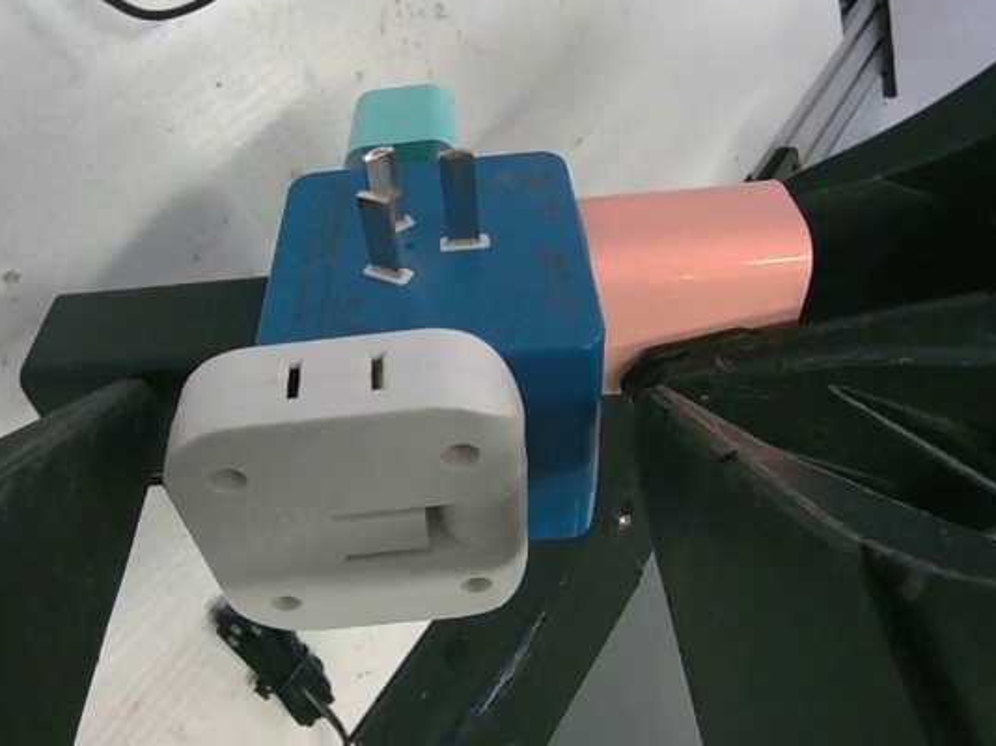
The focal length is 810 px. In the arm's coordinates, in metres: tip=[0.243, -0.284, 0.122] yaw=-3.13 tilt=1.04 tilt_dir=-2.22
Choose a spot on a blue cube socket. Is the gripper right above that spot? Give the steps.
Blue cube socket: at (510, 290)
Where the gripper would land: (115, 329)
Gap right in the picture ≈ 0.009 m
Gap up in the picture ≈ 0.022 m
Picture right, in the arm's axes = (cos(yaw), sin(yaw)) = (cos(-3.13), sin(-3.13)) = (-1.000, -0.012)
Picture up, in the arm's axes = (-sin(yaw), cos(yaw)) = (0.012, -1.000)
Move = gap right × picture right + gap up × picture up = 0.009 × (-1.000, -0.012) + 0.022 × (0.012, -1.000) = (-0.009, -0.022) m
Goal = tip + move = (0.243, -0.284) + (-0.009, -0.022) = (0.234, -0.306) m
Length of the move = √((-0.009)² + (-0.022)²) = 0.024 m
Lined up (within 0.02 m)? 0.024 ≥ 0.02, so no
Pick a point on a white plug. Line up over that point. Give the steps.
White plug: at (345, 446)
Where the gripper would land: (115, 329)
Gap right in the picture ≈ -0.028 m (measured in the arm's xy plane; from this camera angle, the point appears right of the landing spot)
Gap up in the picture ≈ 0.001 m
Picture right, in the arm's axes = (cos(yaw), sin(yaw)) = (cos(-3.13), sin(-3.13)) = (-1.000, -0.012)
Picture up, in the arm's axes = (-sin(yaw), cos(yaw)) = (0.012, -1.000)
Move = gap right × picture right + gap up × picture up = -0.028 × (-1.000, -0.012) + 0.001 × (0.012, -1.000) = (0.028, -0.001) m
Goal = tip + move = (0.243, -0.284) + (0.028, -0.001) = (0.271, -0.285) m
Length of the move = √(0.028² + (-0.001)²) = 0.028 m
Already lined up (within 0.02 m)? 0.028 ≥ 0.02, so no
